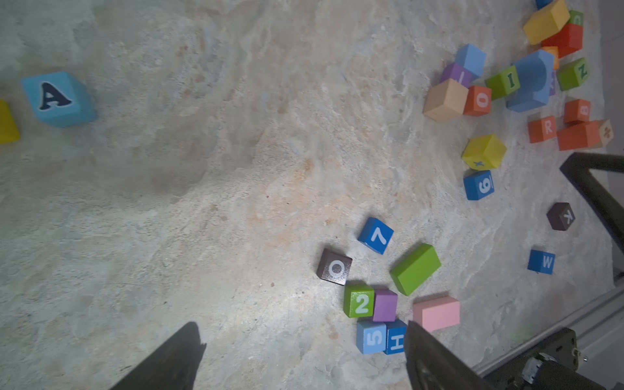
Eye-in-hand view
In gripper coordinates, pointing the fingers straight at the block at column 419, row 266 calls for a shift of 14 cm to the right and 9 cm down.
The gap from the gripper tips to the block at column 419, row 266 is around 21 cm.
